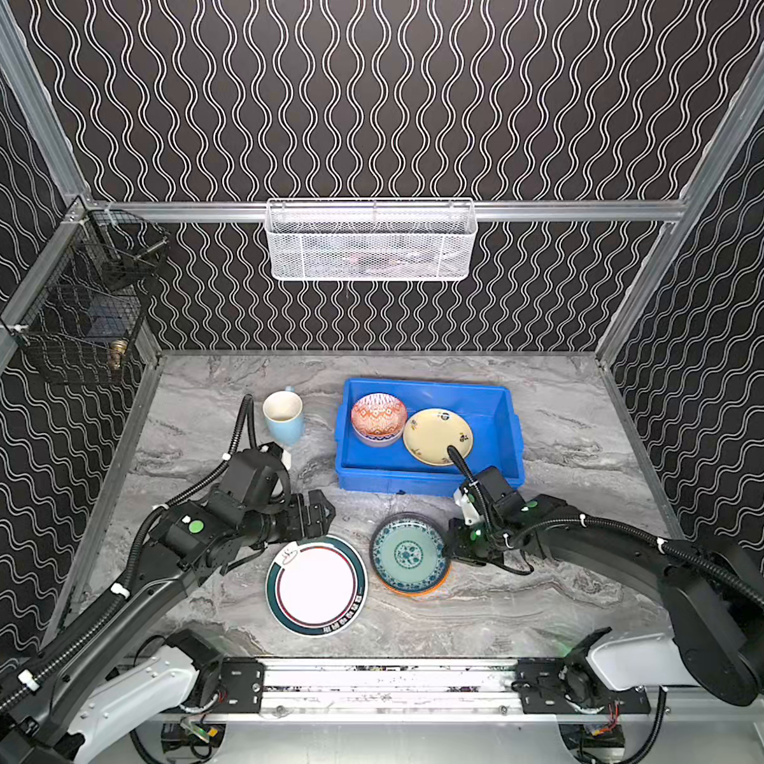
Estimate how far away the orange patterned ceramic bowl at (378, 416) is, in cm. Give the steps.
Physical size ≈ 11.8 cm
Endpoints: (351, 416), (405, 416)
Apparent size = 405 - 351 = 54 px
Focal length ≈ 480 px
Depth = focal length * physical size / apparent size = 480 * 11.8 / 54 = 104.9 cm
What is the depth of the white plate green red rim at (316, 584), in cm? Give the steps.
Physical size ≈ 17.9 cm
Endpoints: (270, 607), (362, 561)
Apparent size = sqrt((362 - 270)^2 + (607 - 561)^2) = 103 px
Depth = focal length * physical size / apparent size = 480 * 17.9 / 103 = 83.4 cm
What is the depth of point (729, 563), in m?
0.455
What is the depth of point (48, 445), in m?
0.854
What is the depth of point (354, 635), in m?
0.815
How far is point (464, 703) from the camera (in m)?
0.750
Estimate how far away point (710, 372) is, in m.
0.890
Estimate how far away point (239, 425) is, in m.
0.591
